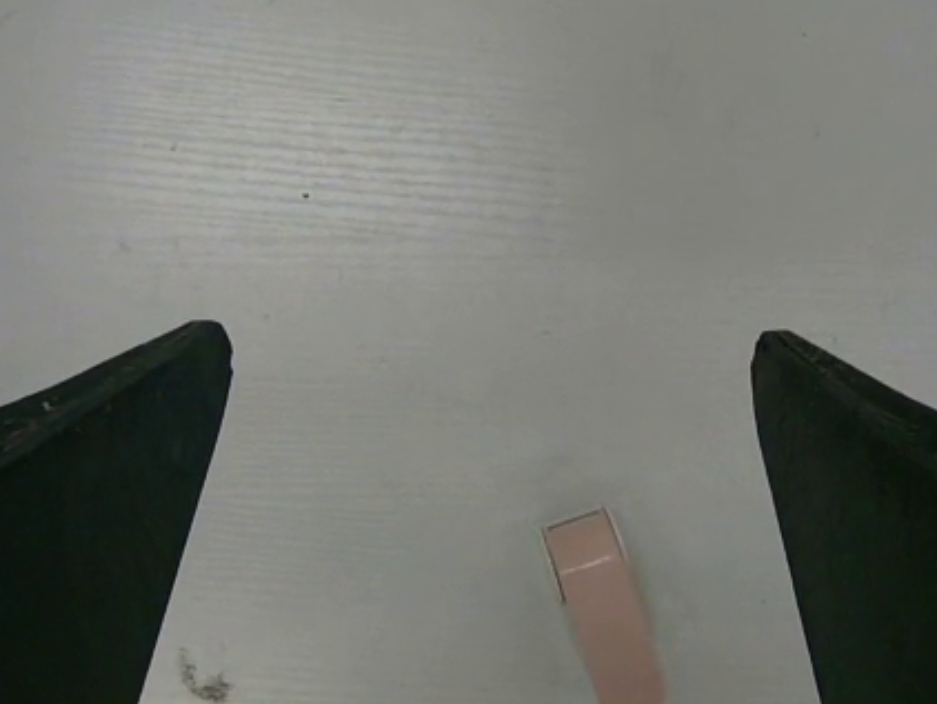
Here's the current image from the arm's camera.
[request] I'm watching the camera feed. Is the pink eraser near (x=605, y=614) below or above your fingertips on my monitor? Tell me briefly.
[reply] In the frame, the pink eraser near (x=605, y=614) is below the fingertips.
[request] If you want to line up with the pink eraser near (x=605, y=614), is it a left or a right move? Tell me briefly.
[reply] Aligning the TCP with the pink eraser near (x=605, y=614) requires a shift to the right.
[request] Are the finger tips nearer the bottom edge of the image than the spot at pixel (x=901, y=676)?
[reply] No.
